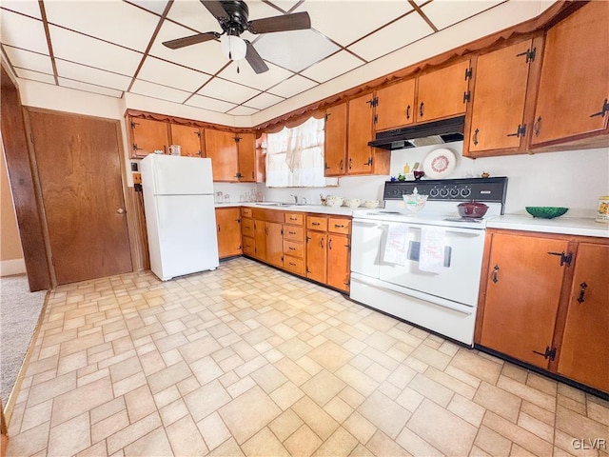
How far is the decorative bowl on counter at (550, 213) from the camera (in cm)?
171.8
